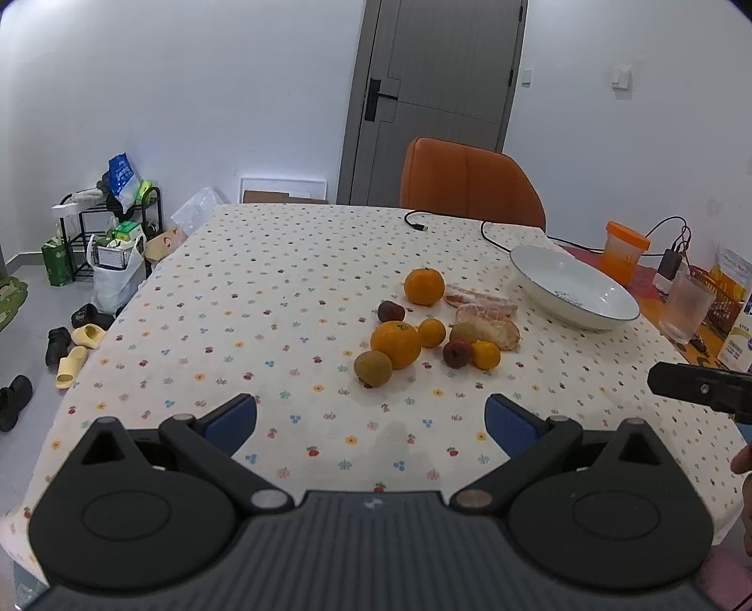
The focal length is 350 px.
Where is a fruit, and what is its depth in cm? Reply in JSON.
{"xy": [395, 338], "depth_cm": 26.5}
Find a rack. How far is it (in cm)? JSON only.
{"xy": [76, 245], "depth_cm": 152.3}
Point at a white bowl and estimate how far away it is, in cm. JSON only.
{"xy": [570, 289], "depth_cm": 47.0}
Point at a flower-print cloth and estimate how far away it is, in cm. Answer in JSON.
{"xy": [264, 306], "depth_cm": 32.6}
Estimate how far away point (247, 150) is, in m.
1.594
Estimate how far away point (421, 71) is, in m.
1.487
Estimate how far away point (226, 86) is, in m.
1.385
